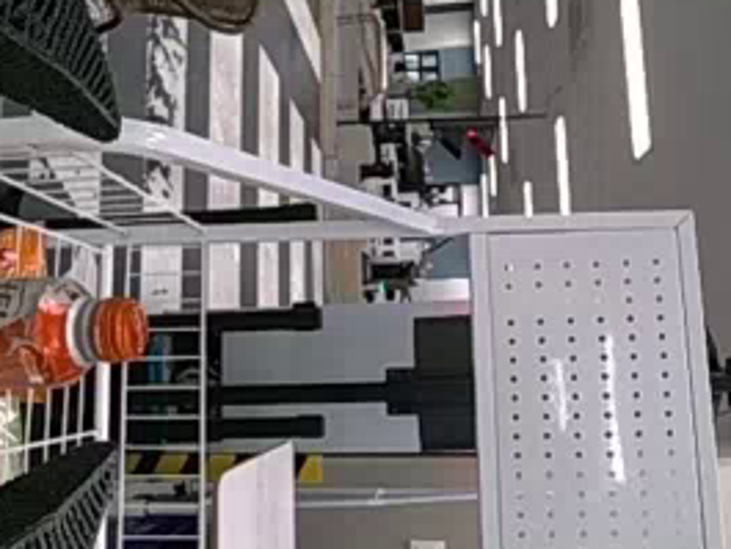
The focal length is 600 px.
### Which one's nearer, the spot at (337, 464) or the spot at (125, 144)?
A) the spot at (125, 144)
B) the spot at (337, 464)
A) the spot at (125, 144)

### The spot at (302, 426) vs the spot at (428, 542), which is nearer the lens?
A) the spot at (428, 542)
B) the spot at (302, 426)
B) the spot at (302, 426)

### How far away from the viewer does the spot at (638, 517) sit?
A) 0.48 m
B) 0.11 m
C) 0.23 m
A) 0.48 m

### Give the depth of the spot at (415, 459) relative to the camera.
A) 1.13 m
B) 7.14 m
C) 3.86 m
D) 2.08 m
D) 2.08 m

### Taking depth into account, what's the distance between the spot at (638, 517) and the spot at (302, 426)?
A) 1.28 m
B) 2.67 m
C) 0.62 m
A) 1.28 m

